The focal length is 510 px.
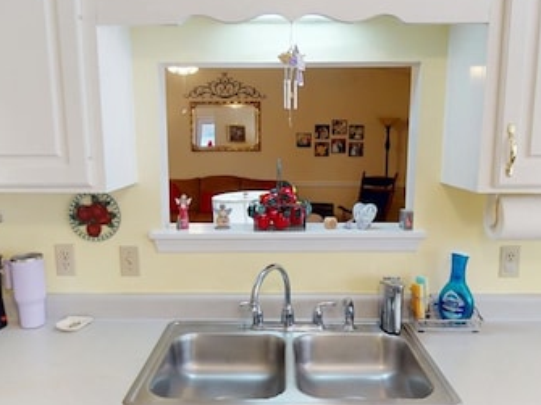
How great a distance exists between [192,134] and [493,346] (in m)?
4.82

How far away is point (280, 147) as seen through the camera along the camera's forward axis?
5.98m

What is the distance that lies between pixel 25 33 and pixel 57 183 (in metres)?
0.40

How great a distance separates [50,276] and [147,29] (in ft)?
3.00

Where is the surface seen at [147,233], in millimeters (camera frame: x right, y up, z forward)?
(-426, -108, 1783)

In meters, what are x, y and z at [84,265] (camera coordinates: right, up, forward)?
(-0.65, -0.22, 1.80)

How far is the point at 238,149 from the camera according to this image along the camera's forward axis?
236 inches

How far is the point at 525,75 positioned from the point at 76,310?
62.6 inches

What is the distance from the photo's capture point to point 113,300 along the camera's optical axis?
1.79m

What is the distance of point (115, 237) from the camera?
1790mm

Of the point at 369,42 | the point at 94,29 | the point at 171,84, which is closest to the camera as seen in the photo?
the point at 94,29

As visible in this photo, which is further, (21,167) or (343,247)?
(343,247)

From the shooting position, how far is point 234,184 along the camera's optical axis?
599 centimetres

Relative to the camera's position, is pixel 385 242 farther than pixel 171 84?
No

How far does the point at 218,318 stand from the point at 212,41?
3.10 feet

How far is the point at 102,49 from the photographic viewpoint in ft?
4.64

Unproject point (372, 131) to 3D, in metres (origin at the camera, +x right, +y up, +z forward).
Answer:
(1.17, 0.81, 5.88)

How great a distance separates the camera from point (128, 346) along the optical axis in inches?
62.3

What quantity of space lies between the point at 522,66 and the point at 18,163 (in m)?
1.38

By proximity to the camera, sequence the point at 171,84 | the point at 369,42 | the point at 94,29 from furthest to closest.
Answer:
the point at 171,84 > the point at 369,42 > the point at 94,29

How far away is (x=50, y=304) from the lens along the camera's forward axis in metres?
1.80

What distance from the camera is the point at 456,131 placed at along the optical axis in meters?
1.60

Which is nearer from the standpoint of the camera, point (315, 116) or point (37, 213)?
point (37, 213)
